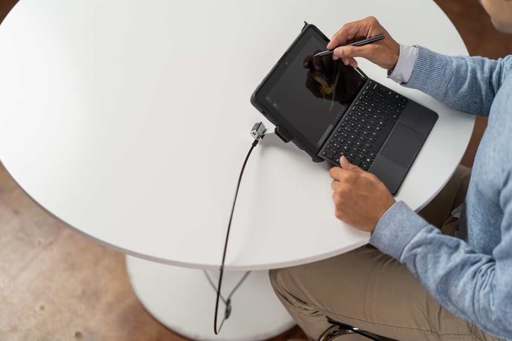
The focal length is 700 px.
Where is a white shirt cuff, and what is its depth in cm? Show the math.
Location: (404, 64)
Edge pixels: (398, 82), (411, 46)
Apparent span = sqrt((411 - 398)**2 + (82 - 46)**2) = 38 px
Real span ~ 7.6 cm
Depth = focal length * real span / apparent span = 700 * 7.6 / 38 = 140.0 cm
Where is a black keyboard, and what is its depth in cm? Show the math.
Location: (365, 126)
Edge pixels: (337, 163), (392, 90)
Apparent span = sqrt((392 - 337)**2 + (163 - 90)**2) = 91 px
Real span ~ 17.6 cm
Depth = focal length * real span / apparent span = 700 * 17.6 / 91 = 135.4 cm
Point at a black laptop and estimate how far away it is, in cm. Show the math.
Location: (341, 112)
Edge pixels: (271, 70), (417, 155)
Apparent span = sqrt((417 - 271)**2 + (155 - 70)**2) = 169 px
Real span ~ 32.1 cm
Depth = focal length * real span / apparent span = 700 * 32.1 / 169 = 133.0 cm
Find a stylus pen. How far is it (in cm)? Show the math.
Location: (353, 44)
Edge pixels: (313, 56), (383, 36)
Apparent span = sqrt((383 - 313)**2 + (56 - 36)**2) = 73 px
Real span ~ 14.1 cm
Depth = focal length * real span / apparent span = 700 * 14.1 / 73 = 135.2 cm
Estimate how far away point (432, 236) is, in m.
1.207
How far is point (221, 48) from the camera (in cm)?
146.0
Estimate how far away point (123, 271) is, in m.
1.875
